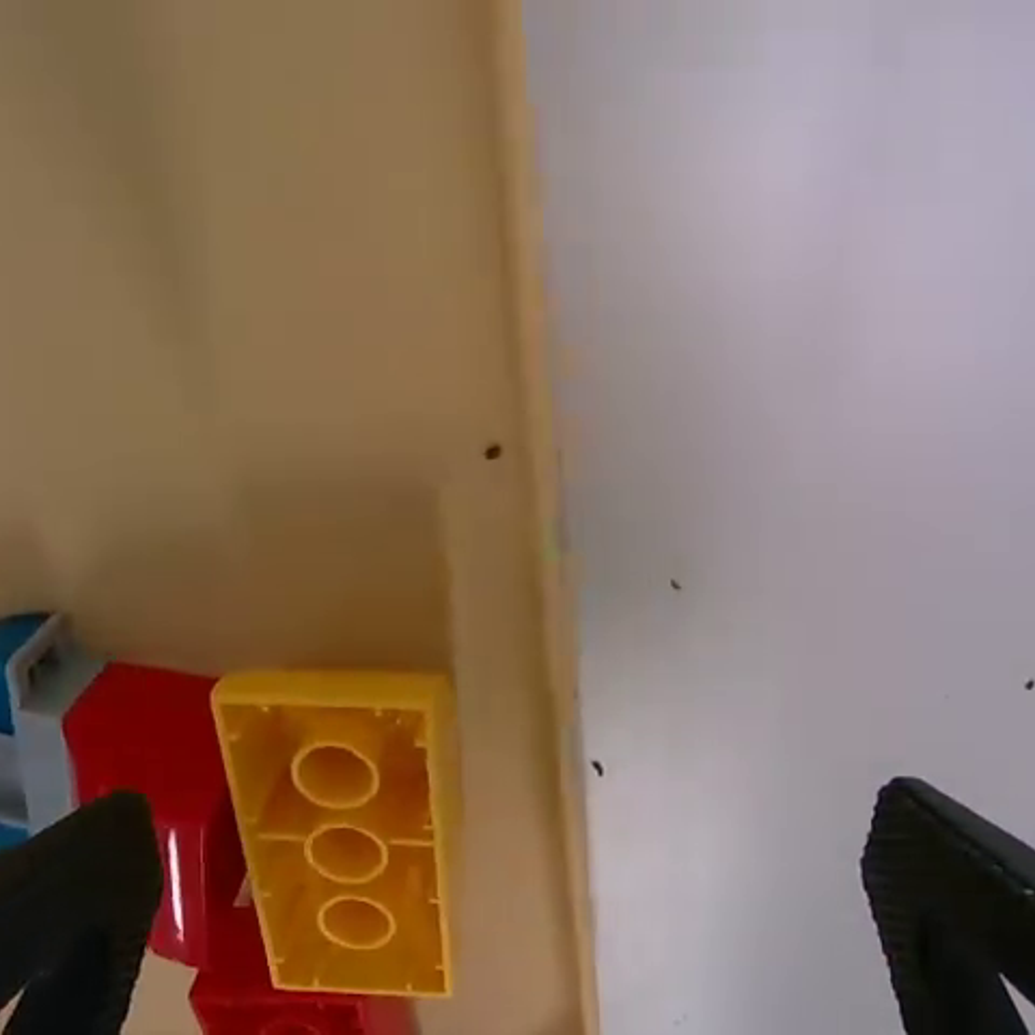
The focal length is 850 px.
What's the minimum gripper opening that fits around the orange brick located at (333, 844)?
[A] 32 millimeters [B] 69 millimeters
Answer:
[A] 32 millimeters
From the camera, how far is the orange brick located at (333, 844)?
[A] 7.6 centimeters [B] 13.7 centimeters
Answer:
[B] 13.7 centimeters
